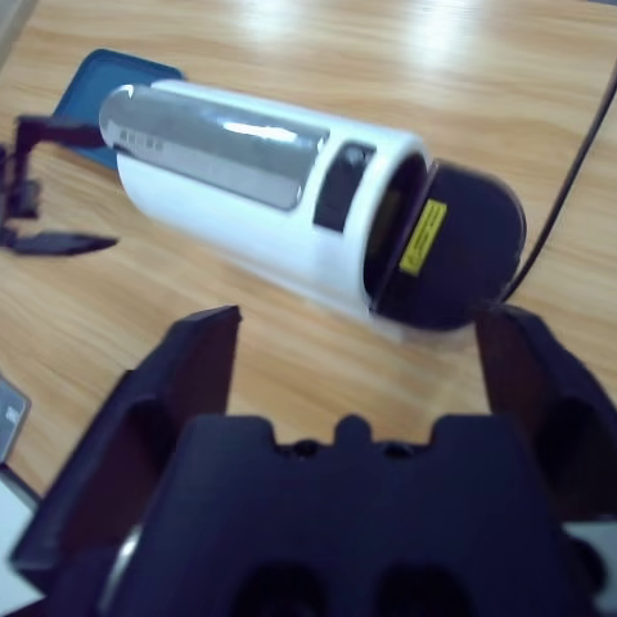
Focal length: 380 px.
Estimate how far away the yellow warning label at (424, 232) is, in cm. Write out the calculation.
Physical span ~ 4.9 cm
Edge pixels: (406, 273), (439, 201)
Span in pixels = sqrt((439 - 406)**2 + (273 - 201)**2) = 79 px
Depth = focal length * physical span / span in pixels = 380 * 4.9 / 79 = 23.6 cm
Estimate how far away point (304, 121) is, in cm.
21.6
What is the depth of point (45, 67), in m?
0.655
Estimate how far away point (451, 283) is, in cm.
22.6
